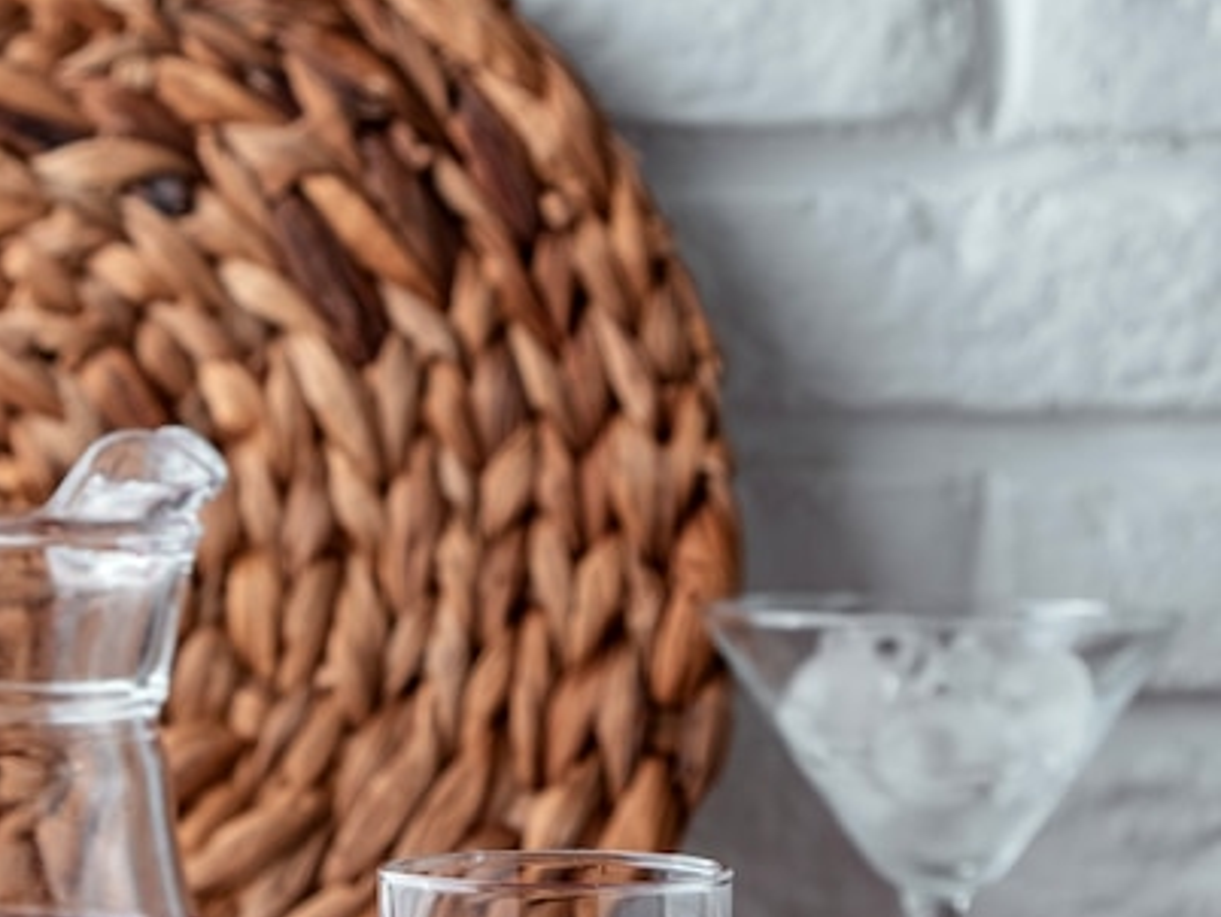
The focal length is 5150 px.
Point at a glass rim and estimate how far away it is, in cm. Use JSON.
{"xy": [933, 617], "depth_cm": 118.0}
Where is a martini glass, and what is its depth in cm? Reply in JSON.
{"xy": [940, 839], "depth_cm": 116.4}
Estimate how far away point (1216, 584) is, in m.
1.247
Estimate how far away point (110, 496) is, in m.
1.033
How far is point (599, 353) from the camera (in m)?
1.203
